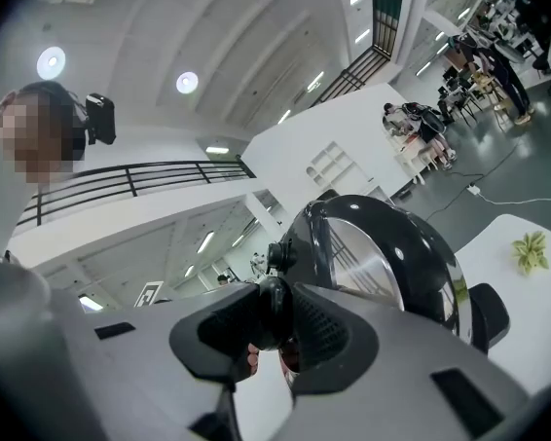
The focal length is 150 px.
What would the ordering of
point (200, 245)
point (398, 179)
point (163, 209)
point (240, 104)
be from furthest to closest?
point (240, 104) > point (200, 245) > point (398, 179) > point (163, 209)

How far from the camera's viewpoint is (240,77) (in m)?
4.082

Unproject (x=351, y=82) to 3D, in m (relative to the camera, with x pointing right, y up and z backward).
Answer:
(2.641, 4.733, -3.516)

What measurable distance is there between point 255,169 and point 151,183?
115.65 inches

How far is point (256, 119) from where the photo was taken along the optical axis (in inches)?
239.00

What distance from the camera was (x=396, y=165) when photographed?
2528mm

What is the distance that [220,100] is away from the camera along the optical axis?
4507 mm

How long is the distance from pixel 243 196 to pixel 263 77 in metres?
5.080

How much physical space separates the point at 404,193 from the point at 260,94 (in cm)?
641.8

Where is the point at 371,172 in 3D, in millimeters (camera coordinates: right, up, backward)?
(2159, 1055, -2865)

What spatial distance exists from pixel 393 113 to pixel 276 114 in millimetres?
5576

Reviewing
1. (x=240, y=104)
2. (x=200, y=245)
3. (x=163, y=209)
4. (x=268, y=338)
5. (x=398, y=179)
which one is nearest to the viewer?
(x=268, y=338)

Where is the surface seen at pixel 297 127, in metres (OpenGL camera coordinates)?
(0.575, 2.454, -3.428)

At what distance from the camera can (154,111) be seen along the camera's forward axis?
120.25 inches

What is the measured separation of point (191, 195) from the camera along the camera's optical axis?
2.611 meters

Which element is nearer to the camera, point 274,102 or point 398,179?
point 398,179

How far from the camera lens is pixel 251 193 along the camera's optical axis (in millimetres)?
3942

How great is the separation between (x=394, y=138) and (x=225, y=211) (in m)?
4.563

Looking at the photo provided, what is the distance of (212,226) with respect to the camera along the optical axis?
4.084m

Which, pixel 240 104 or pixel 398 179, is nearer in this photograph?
pixel 398 179

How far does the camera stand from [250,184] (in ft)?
13.502

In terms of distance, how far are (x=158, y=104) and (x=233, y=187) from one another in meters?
3.948

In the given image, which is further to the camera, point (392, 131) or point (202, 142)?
point (202, 142)
